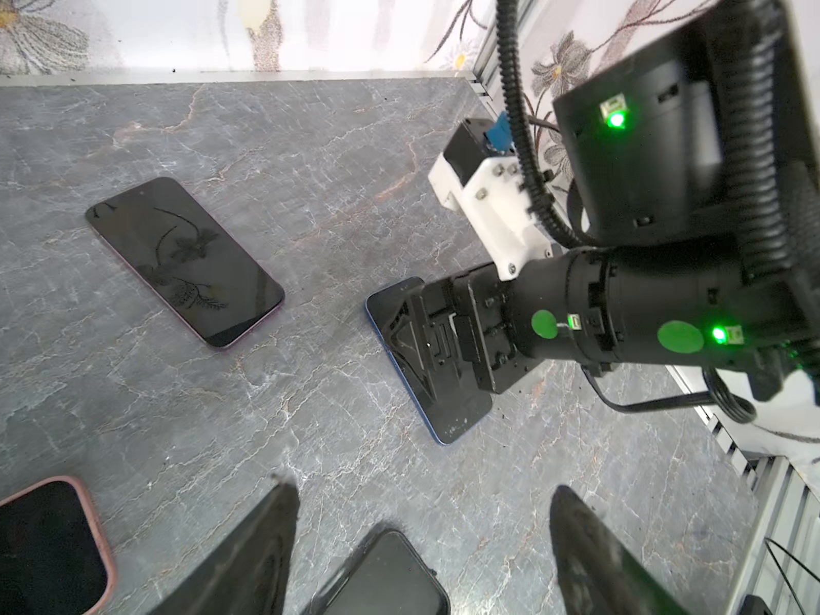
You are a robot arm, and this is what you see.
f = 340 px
Does the purple-edged phone fall inside the left half of the frame?
Yes.
If the purple-edged phone were shoved to the left across the picture, would it head toward the middle or the edge?
The edge.
Which side of the frame should the arm head for if it wants to avoid the pink case at (15, 544): left or right?
Right.
